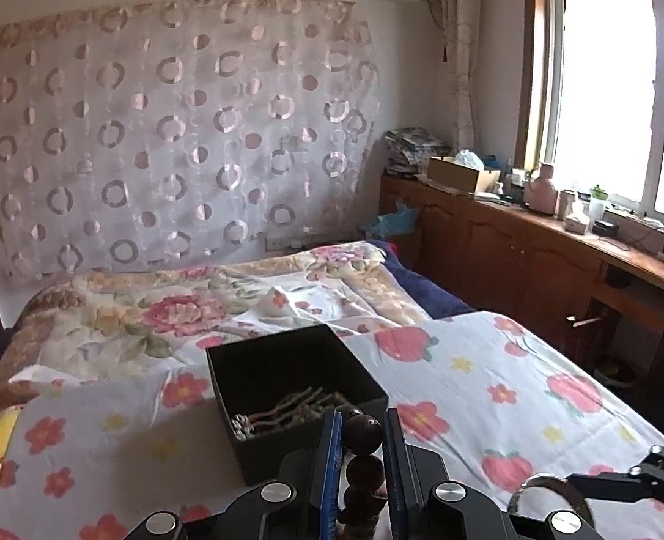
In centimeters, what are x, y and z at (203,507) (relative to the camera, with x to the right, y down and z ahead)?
(-10.4, 17.6, 23.4)

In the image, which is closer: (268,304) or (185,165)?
(268,304)

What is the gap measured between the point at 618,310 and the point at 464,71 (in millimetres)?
1626

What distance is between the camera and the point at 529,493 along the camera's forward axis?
240mm

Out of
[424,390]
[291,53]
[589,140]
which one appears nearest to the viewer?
[424,390]

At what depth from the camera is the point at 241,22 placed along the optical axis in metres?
1.697

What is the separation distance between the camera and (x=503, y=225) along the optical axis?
156.4 cm

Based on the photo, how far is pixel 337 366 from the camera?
0.363 m

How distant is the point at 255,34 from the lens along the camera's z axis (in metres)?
1.755

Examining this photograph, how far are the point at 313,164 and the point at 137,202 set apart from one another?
101.8 cm

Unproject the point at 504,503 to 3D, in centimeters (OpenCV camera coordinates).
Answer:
(13.6, 18.3, 23.4)

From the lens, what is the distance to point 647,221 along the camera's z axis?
4.052 feet

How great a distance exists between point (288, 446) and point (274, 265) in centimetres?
119.9

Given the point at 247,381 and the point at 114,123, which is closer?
the point at 247,381

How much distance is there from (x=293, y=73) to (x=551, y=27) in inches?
58.96

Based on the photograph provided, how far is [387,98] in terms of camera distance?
220.6 cm

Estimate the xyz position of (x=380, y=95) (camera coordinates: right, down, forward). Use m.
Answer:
(0.280, -1.108, 2.175)

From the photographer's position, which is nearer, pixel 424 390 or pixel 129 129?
pixel 424 390

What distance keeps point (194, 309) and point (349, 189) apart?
144.5cm

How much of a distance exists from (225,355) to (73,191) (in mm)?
1884

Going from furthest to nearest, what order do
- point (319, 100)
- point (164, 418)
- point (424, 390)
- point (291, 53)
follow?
point (319, 100) → point (291, 53) → point (424, 390) → point (164, 418)

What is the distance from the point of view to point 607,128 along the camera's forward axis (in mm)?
1461

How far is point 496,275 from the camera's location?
1.632 meters
